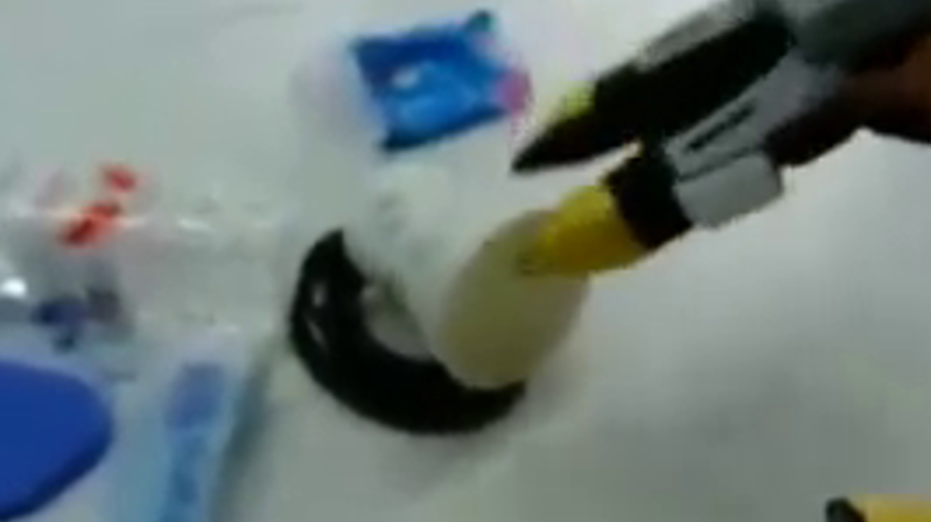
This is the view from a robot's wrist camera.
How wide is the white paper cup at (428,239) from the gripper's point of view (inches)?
It measures about 2.1 in.
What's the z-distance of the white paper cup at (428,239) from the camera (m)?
The camera is 0.259 m from the white paper cup at (428,239).
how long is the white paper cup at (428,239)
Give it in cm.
Somewhere around 9.7 cm.
